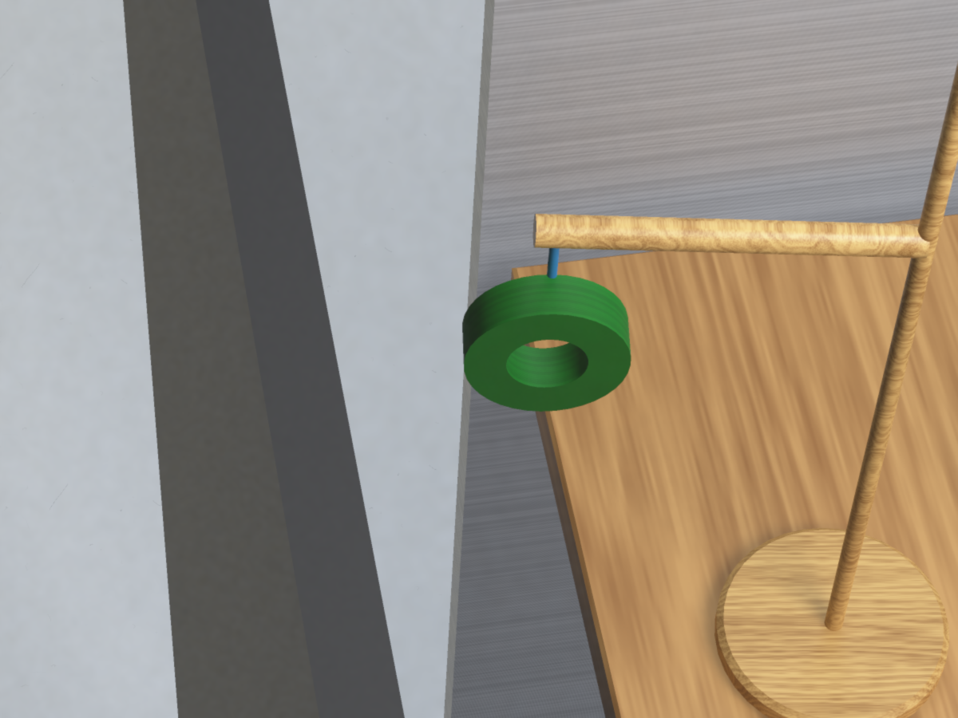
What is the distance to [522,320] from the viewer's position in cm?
124.9

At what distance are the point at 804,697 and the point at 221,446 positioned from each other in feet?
1.530

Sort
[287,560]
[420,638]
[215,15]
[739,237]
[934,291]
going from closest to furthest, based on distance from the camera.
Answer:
[287,560] < [215,15] < [739,237] < [934,291] < [420,638]

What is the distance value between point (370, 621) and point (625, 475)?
748 millimetres

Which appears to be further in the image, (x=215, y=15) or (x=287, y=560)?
(x=215, y=15)

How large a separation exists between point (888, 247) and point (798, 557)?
28.9 cm

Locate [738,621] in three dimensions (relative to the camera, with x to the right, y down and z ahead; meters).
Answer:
(0.116, 0.118, 1.475)

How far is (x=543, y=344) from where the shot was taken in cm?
157.8

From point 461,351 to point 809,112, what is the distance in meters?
0.986

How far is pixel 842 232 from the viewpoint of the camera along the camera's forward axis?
48.75 inches

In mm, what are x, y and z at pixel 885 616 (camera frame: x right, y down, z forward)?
(183, 116, 1480)

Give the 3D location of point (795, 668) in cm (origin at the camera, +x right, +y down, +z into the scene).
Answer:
(14.1, 13.8, 146.2)

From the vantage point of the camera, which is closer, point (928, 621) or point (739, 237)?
point (739, 237)

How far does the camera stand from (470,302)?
66.81 inches

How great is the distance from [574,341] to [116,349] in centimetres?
132.6

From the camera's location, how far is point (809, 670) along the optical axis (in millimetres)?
1462

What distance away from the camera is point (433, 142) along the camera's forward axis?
2.681 meters

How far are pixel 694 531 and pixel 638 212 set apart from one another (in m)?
0.195

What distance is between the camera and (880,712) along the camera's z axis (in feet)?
4.759

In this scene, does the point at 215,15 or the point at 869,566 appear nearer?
the point at 215,15

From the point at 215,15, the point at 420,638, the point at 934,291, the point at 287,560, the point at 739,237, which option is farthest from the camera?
the point at 420,638

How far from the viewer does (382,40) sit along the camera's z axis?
9.000ft

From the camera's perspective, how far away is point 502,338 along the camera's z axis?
49.56 inches
